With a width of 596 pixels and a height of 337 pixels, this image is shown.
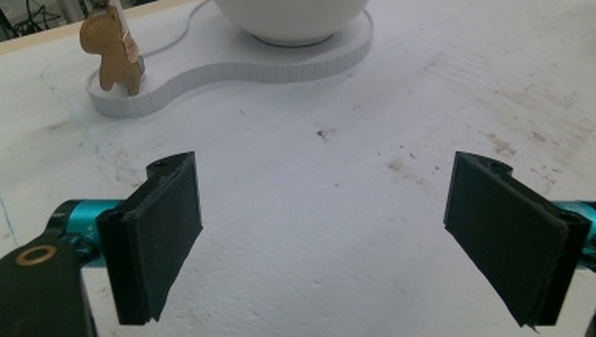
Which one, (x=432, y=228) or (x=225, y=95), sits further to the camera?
(x=225, y=95)

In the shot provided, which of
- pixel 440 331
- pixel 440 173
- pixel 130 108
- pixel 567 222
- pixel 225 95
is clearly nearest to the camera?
pixel 567 222

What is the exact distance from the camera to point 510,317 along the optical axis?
0.479 ft

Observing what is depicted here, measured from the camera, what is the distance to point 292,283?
0.15m

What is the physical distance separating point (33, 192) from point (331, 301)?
0.560 feet

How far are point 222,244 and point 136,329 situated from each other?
0.05 m

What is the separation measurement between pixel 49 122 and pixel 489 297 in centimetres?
27.8

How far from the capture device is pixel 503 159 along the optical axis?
212 mm

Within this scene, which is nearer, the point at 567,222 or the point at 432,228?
the point at 567,222

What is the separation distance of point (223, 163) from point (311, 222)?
2.57 inches

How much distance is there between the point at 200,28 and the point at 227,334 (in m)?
0.25

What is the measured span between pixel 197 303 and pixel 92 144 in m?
0.13

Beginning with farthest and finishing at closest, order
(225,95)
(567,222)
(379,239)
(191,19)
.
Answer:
(191,19), (225,95), (379,239), (567,222)

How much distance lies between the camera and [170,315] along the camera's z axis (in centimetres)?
14.2

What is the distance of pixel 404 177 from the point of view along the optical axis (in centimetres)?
19.9

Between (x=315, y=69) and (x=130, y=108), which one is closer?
(x=130, y=108)

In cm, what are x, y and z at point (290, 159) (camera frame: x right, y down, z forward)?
(-0.4, -0.5, 20.6)

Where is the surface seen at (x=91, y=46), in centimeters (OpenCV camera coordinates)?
(-11.3, -6.7, 18.2)

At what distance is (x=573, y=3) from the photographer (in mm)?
395

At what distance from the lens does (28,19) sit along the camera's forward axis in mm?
1501

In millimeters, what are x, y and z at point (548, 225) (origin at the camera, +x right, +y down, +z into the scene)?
(51, 12, 70)

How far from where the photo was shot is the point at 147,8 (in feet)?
1.26

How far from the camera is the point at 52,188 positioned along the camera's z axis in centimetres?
18.6
